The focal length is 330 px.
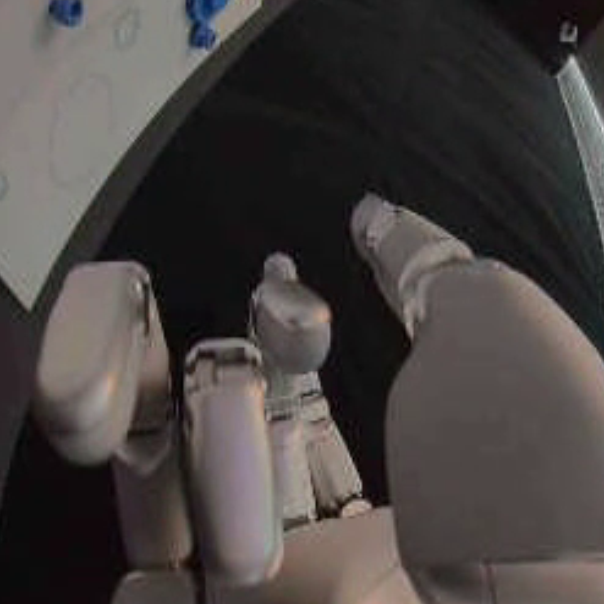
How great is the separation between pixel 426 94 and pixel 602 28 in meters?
2.12

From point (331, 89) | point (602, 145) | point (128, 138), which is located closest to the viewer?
point (128, 138)

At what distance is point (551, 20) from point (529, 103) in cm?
116.3

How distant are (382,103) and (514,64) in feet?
4.56

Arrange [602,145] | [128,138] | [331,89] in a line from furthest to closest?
[602,145] > [331,89] > [128,138]

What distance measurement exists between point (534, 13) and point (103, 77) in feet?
9.83

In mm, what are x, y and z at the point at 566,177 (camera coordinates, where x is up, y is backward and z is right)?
(545, -1284, 1316)

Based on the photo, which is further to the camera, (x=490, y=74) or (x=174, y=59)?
(x=490, y=74)

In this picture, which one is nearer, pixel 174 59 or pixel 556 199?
pixel 174 59

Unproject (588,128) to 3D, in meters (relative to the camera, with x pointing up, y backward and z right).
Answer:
(0.947, -1.473, 1.764)

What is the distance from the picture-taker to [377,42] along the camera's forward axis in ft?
3.53

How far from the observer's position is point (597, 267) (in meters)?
1.12

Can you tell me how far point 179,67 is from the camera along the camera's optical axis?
0.932 feet

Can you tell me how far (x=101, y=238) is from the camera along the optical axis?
0.29 metres

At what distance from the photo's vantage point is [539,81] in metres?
1.66

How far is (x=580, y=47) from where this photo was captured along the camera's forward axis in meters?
1.71

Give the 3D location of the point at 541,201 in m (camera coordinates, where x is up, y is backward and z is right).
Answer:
(0.354, -1.104, 0.972)

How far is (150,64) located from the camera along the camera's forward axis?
0.24 meters

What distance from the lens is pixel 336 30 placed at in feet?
3.33

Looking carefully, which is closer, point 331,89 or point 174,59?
point 174,59

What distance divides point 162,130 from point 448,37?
1582 millimetres

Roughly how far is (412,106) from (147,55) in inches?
38.64

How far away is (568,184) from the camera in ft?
4.16
